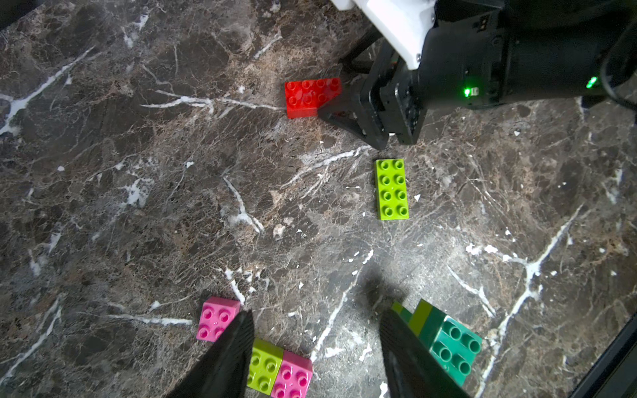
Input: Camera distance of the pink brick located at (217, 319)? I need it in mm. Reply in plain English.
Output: I'd estimate 214mm.
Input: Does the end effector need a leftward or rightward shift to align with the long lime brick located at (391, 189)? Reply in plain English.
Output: The answer is right.
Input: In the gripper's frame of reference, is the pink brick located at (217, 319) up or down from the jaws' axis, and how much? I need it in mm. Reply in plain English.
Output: You'd move 110mm down.
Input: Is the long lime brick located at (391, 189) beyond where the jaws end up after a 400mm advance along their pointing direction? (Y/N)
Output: N
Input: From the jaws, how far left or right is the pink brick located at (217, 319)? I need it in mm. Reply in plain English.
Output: For the pink brick located at (217, 319): 92mm left.
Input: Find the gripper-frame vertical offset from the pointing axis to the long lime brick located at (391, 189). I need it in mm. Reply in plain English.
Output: It's 21mm down.
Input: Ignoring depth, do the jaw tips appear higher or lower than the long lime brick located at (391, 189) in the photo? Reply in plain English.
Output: The jaw tips are lower in the photo.
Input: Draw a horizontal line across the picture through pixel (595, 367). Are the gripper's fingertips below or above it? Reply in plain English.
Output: In the picture, the gripper's fingertips are above pixel (595, 367).
